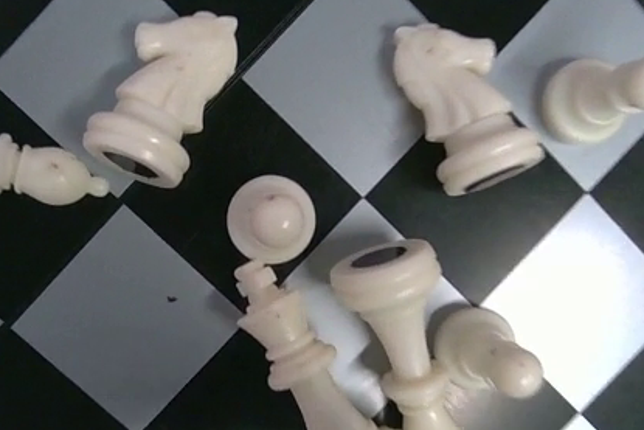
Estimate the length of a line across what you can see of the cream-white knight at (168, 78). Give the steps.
Physical size ≈ 3.1 cm
Edges: (124, 173), (201, 11)
Size in pixels = √((201 - 124)² + (173 - 11)²) = 179 px
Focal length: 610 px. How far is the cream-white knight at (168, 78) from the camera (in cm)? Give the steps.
Depth = focal length × physical size / size in pixels = 610 × 3.1 / 179 = 10.6 cm
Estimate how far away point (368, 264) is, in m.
0.10
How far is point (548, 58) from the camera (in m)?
0.12
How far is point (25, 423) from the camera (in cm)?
11.5
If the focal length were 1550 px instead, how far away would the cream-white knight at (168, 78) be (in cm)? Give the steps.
Depth = focal length × physical size / size in pixels = 1550 × 3.1 / 179 = 26.8 cm
